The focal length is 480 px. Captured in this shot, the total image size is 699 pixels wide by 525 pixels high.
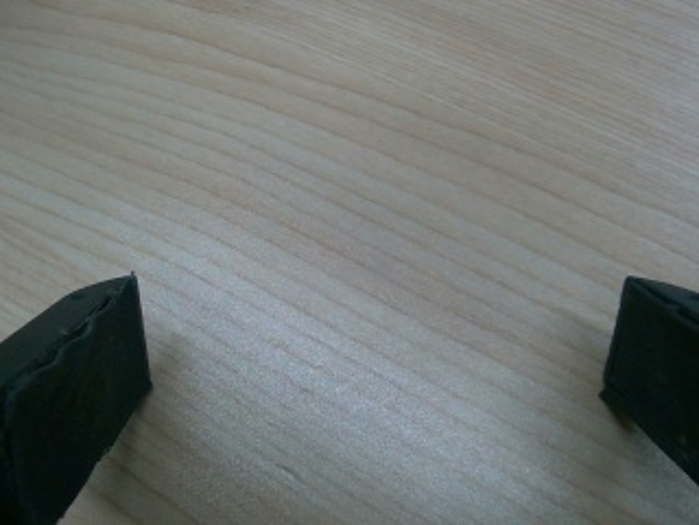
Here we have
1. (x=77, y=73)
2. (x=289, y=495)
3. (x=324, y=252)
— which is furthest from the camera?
(x=77, y=73)

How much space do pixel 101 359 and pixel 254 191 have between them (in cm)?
5.8

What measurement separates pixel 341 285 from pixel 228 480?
1.75 inches

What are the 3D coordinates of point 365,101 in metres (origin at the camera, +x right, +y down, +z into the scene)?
(0.004, -0.043, 0.129)

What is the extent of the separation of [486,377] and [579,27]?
0.371ft

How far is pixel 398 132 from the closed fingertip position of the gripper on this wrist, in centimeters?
4.2

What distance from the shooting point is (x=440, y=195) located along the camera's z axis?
0.115m

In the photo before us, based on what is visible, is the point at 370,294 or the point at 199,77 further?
the point at 199,77

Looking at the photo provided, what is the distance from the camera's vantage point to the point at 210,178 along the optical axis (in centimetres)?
11.6

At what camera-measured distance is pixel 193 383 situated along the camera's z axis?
94mm

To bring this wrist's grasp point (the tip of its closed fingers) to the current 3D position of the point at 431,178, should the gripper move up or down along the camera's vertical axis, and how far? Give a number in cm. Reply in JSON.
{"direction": "up", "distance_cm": 2.7}

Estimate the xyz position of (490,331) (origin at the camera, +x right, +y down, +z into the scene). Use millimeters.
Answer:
(29, 14, 101)

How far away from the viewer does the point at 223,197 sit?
0.373ft

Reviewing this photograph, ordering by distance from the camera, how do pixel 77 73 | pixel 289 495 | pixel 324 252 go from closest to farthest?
1. pixel 289 495
2. pixel 324 252
3. pixel 77 73

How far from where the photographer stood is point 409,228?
111mm

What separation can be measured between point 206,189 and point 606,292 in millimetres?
94

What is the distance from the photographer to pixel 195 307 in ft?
0.332

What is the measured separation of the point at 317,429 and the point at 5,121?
0.115m

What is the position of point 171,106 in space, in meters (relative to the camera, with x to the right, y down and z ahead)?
(-0.048, -0.042, 0.127)

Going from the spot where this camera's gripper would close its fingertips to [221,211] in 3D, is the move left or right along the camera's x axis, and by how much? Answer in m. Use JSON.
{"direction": "left", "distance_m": 0.035}

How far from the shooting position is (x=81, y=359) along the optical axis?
6.3 centimetres

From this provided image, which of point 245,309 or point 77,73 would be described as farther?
point 77,73

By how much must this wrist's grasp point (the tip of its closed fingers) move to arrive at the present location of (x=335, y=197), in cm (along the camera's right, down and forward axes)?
(-0.8, -2.2, 0.2)

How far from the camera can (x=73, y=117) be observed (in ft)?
0.407

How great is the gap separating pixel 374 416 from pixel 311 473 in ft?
0.052

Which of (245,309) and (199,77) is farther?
(199,77)

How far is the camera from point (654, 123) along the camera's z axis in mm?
127
